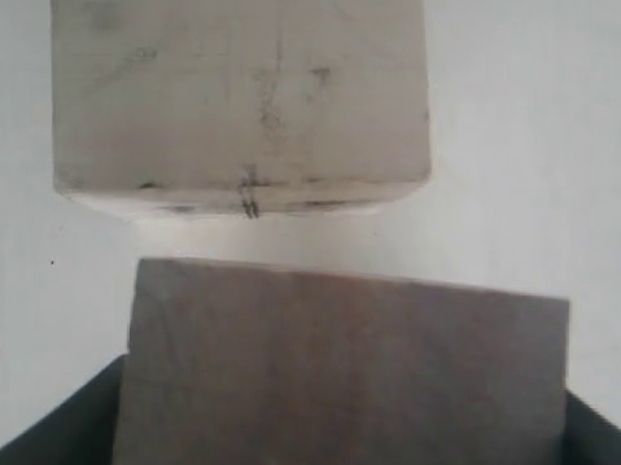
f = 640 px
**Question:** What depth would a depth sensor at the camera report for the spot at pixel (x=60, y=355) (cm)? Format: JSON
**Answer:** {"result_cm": 20.9}

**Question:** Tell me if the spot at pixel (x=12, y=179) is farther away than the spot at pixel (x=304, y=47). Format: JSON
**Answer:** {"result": true}

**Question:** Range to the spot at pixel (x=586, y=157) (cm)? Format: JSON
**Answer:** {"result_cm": 21.8}

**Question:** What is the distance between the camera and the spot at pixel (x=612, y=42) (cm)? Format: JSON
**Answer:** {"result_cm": 22.0}

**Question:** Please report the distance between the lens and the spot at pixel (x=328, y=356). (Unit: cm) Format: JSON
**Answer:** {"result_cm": 8.5}

